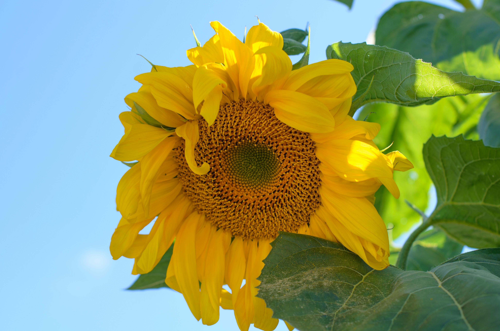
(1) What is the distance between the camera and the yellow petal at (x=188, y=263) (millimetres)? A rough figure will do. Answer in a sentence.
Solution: The scene depth at the yellow petal at (x=188, y=263) is 436 mm.
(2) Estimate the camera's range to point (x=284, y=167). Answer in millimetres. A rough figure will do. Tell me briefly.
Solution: The picture puts point (x=284, y=167) at a depth of 442 mm.
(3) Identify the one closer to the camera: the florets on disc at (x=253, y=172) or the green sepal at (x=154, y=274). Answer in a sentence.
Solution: In the depth comparison of the florets on disc at (x=253, y=172) and the green sepal at (x=154, y=274), the closer one is the florets on disc.
